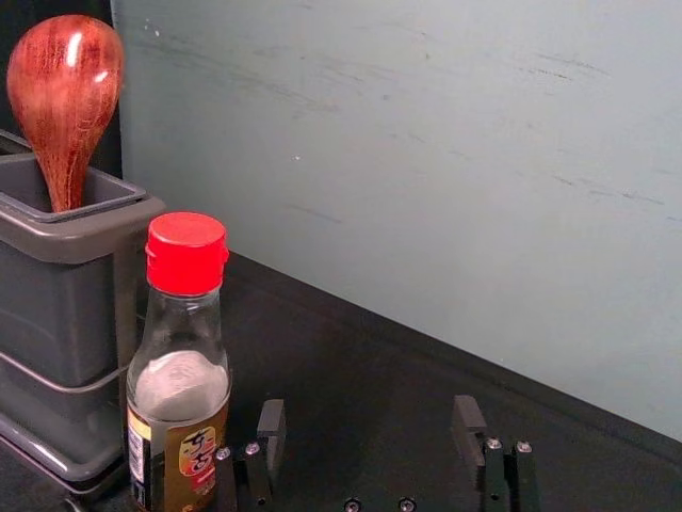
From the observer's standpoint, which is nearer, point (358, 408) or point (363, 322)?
point (358, 408)

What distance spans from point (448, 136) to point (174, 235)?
1.812ft

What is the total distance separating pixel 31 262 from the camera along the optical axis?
175 mm

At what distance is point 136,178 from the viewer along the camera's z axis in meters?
0.899

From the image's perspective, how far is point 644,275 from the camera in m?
0.590

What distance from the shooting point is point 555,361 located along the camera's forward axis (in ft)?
2.251

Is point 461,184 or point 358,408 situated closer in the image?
point 358,408

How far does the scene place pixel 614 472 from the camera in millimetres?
326

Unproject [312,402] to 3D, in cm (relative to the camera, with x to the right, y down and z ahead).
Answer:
(-2.1, 11.2, 32.3)

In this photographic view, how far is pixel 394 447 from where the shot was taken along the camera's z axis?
12.01 inches

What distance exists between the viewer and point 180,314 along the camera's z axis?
0.545 feet

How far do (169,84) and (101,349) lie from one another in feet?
2.346

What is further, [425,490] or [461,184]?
[461,184]

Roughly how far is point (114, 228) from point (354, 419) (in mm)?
224

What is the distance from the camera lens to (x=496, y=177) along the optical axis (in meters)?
0.622

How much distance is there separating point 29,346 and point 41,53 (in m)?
0.138

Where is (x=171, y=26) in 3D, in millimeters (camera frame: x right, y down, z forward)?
(-300, -410, 739)

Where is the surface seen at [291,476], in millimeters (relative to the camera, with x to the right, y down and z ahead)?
(-31, 142, 270)

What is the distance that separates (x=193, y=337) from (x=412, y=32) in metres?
0.574

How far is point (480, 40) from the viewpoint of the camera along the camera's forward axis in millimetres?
566

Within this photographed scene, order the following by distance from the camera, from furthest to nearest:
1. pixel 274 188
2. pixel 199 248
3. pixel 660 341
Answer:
pixel 274 188
pixel 660 341
pixel 199 248

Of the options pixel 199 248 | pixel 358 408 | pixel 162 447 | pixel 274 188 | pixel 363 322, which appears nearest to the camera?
pixel 199 248

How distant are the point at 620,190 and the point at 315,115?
0.464 m
